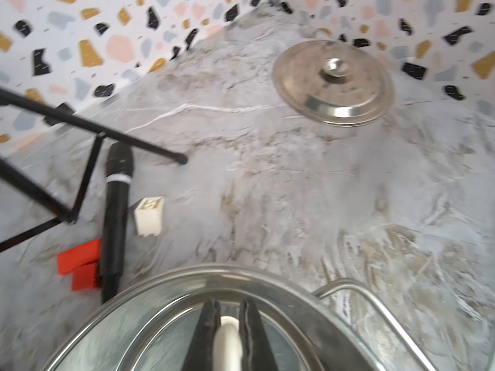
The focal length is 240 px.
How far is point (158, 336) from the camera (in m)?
0.30
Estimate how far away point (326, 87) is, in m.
0.51
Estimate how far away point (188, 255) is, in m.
0.35
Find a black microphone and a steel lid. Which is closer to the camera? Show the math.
Black microphone: pixel (121, 163), depth ≈ 38.0 cm
Steel lid: pixel (333, 82), depth ≈ 51.2 cm
Comparison: 38.0 < 51.2
Answer: black microphone
